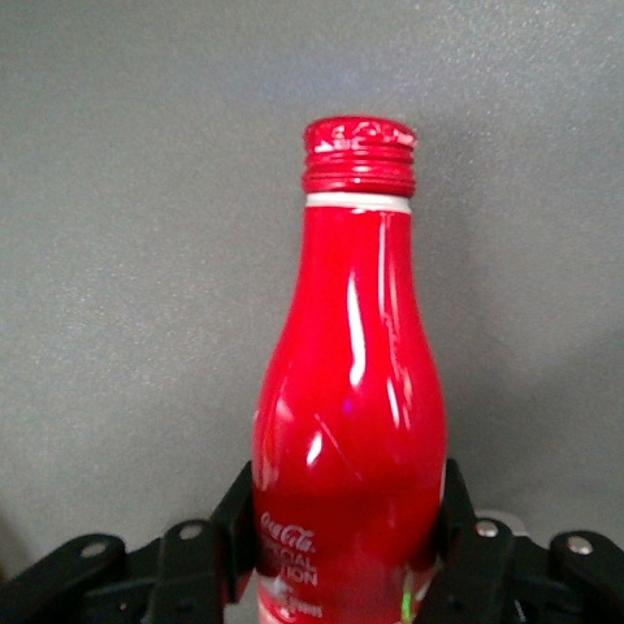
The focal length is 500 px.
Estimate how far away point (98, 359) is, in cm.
16.7
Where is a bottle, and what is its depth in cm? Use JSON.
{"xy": [349, 449], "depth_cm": 11.1}
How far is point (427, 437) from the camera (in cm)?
11.9
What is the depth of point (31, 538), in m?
0.177
